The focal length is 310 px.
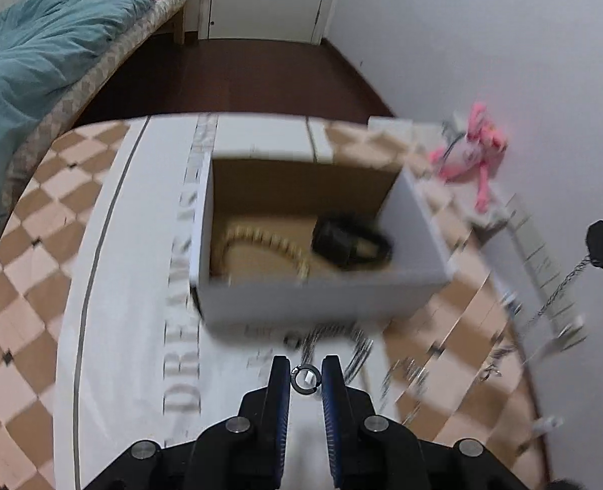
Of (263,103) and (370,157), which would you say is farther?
(263,103)

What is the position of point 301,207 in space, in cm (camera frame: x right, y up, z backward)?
(0.0, 3.6, -29.4)

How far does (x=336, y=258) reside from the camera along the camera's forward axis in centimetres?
26.4

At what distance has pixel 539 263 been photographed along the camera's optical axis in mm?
639

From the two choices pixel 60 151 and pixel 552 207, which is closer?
pixel 60 151

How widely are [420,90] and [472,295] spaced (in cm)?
110.2

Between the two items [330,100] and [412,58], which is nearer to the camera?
[412,58]

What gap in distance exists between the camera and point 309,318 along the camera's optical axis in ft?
0.747

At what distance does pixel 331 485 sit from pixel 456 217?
332 mm

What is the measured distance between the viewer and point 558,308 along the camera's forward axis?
57.2cm

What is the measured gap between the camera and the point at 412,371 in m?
0.226

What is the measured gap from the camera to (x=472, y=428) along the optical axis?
20.1 cm

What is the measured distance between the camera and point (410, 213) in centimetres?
25.7

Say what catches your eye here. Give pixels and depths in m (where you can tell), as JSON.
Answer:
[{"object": "white cardboard box", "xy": [316, 295], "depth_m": 0.194}, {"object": "black watch", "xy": [352, 242], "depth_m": 0.251}, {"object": "checked cloth", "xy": [25, 295]}, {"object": "small silver ring", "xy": [304, 379]}, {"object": "gold bead bracelet", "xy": [267, 241]}]

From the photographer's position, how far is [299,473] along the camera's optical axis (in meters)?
0.166

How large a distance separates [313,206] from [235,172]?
8.4 centimetres

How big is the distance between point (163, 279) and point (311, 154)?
0.760ft

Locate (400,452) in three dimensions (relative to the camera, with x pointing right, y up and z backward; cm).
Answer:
(2.4, -4.8, -5.8)
